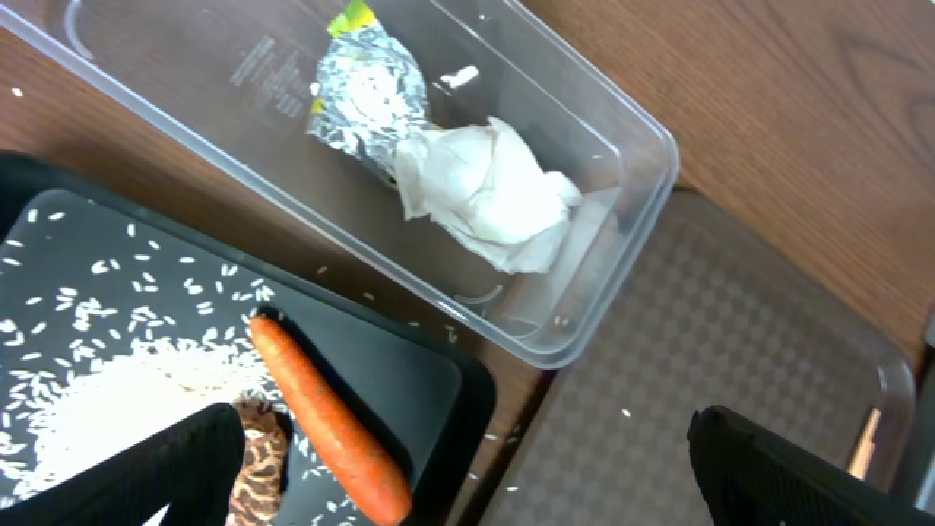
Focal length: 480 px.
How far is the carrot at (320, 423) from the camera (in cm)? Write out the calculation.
True size ≈ 2.5 cm
Edge pixels: (307, 434), (345, 405)
Size in the image = √((345 − 307)² + (434 − 405)²) = 48 px
Distance = focal length × true size / size in the image = 480 × 2.5 / 48 = 25.0 cm
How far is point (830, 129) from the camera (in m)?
0.394
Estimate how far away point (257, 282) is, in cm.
26.5
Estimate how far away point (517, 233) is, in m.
0.274
